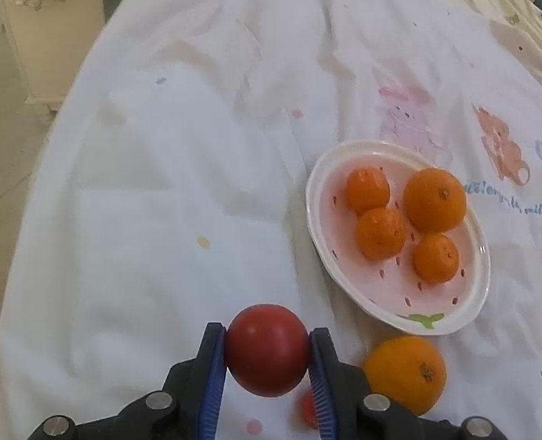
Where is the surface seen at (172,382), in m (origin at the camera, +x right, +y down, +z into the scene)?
(-0.027, 0.044, 0.084)

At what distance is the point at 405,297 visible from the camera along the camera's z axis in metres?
0.28

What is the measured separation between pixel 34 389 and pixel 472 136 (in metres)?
0.53

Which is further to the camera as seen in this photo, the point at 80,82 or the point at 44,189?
the point at 80,82

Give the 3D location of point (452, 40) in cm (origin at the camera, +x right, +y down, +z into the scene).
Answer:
(36.0, -36.7, 55.5)

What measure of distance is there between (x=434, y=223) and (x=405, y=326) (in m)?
0.11

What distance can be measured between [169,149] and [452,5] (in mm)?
874

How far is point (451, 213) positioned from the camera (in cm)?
28.7

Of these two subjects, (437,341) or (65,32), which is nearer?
(437,341)

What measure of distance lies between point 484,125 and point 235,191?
389 millimetres

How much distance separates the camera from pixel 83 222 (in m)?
0.23

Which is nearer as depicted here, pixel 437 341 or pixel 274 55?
pixel 437 341

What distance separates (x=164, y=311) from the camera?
20.3cm

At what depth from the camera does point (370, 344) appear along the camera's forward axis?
0.797 feet

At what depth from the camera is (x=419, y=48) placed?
0.49 m

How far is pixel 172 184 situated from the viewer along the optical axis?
0.25m

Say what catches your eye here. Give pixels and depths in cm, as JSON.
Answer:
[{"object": "round red fruit", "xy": [267, 357], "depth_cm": 10.2}, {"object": "white printed cloth", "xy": [207, 141], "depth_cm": 28.9}, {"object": "pink plate", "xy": [460, 318], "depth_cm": 25.3}]

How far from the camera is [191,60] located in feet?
1.08
